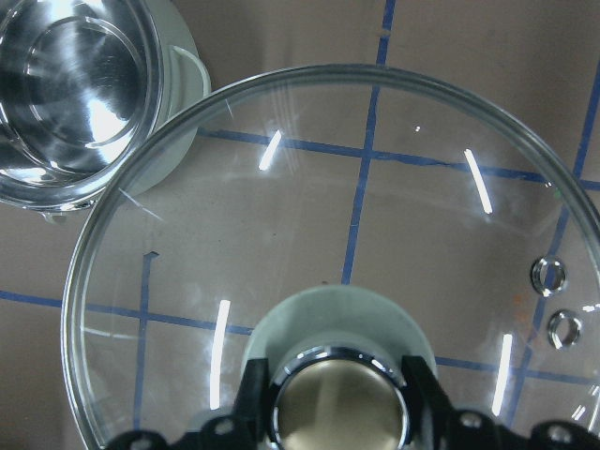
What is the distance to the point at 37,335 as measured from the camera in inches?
22.23

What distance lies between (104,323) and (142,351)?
1.039 ft

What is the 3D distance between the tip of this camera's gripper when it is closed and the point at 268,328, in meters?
0.031

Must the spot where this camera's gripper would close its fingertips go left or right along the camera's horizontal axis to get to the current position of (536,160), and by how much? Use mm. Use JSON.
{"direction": "right", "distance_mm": 92}

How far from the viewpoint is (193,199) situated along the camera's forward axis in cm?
47.9

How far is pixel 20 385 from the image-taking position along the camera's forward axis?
579 millimetres

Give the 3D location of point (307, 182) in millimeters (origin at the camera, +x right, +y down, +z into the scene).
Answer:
(7, -49, 503)

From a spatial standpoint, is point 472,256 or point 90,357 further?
point 472,256

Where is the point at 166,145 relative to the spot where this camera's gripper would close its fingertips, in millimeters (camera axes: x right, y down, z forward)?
(-72, -93, 35)

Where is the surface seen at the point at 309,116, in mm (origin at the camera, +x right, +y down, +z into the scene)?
(9, -120, 484)

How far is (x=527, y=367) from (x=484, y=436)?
0.479 m

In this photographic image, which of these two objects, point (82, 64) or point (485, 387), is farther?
point (485, 387)

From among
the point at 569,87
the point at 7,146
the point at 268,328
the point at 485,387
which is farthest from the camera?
the point at 485,387

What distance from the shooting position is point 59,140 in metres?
0.471

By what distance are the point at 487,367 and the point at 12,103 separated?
61.1cm

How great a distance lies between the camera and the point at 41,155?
0.464 metres

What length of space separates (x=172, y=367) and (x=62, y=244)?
0.712 ft

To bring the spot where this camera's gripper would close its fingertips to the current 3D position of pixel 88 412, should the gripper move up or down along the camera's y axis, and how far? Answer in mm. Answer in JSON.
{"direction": "down", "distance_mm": 28}

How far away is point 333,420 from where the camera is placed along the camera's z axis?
0.131m

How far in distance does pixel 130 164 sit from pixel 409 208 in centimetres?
37.0

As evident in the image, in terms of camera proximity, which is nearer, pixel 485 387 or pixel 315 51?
pixel 315 51

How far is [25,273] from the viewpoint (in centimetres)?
54.9

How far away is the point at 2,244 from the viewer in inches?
21.41

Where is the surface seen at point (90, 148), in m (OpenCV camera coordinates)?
(-0.229, -0.083, 0.471)

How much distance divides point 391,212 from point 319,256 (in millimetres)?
99

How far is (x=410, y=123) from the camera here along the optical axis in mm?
478

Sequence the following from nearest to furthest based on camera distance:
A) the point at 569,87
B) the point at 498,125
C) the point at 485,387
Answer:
1. the point at 498,125
2. the point at 569,87
3. the point at 485,387
